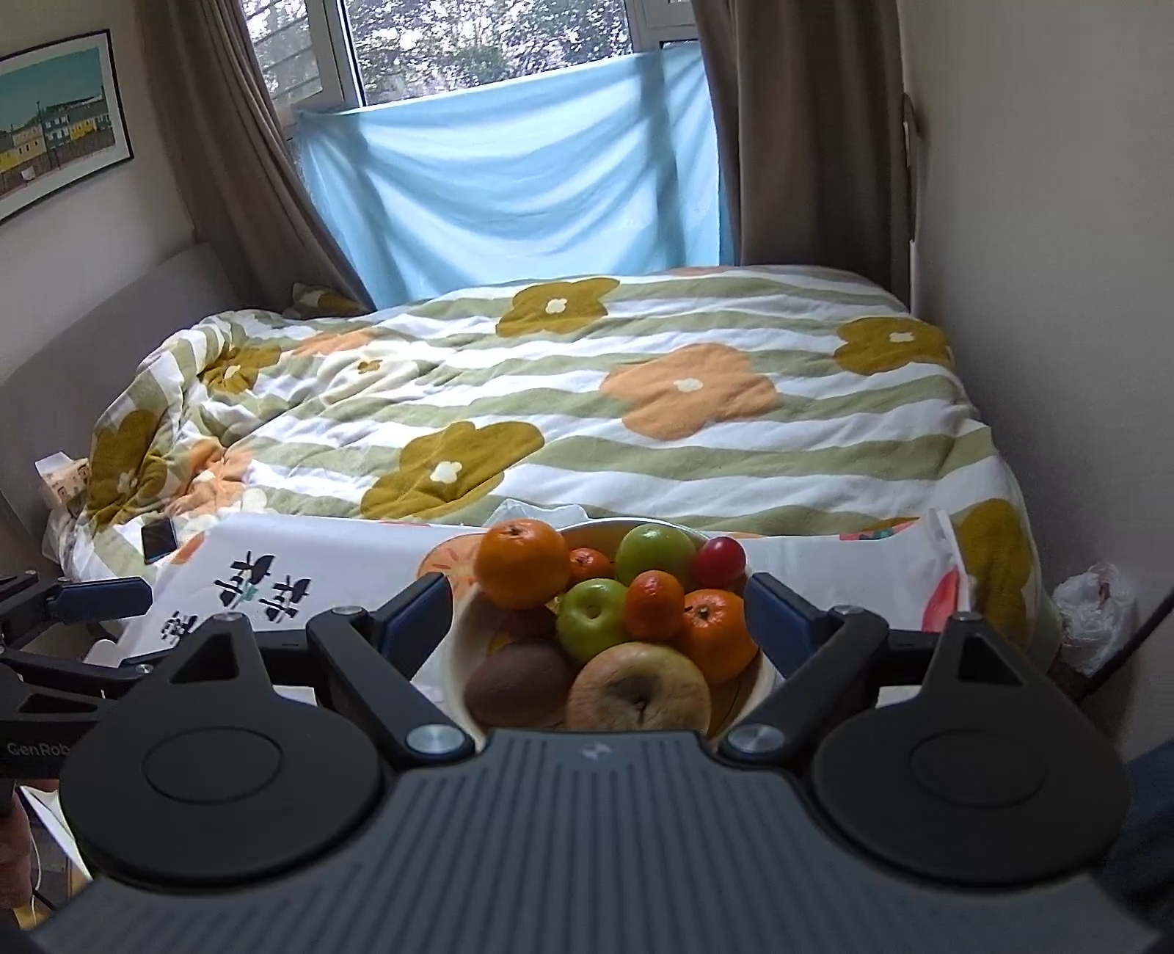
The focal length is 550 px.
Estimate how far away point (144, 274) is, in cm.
116.4
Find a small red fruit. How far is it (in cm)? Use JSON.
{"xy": [720, 561], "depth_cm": 31.4}
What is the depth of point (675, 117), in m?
1.306
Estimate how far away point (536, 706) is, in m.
0.282
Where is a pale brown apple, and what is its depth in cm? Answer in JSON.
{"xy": [638, 690], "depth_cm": 24.1}
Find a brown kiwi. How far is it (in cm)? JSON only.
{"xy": [517, 682], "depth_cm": 28.6}
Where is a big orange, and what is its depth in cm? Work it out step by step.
Pixel: (523, 563)
Edge pixels: (473, 563), (570, 563)
Apparent span = 570 - 473 = 97 px
Actual span: about 6.0 cm
Distance from the camera = focal length * actual span / apparent span = 550 * 6.0 / 97 = 34.0 cm
